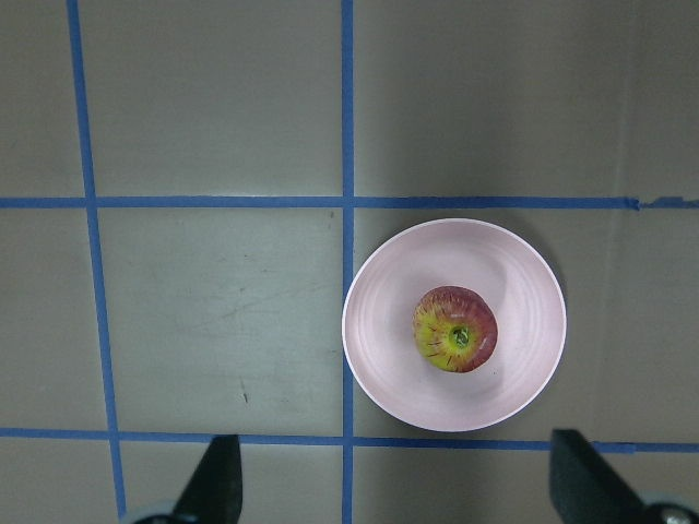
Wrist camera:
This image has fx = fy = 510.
the apple camera distance: 40.6 centimeters
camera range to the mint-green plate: Not in the image
plate pixel: (382, 361)
dist the point at (403, 308) to the point at (44, 259): 34.8 centimeters
the point at (556, 161) distance from viewpoint: 44.6 centimeters
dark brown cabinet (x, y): Dark brown cabinet not visible
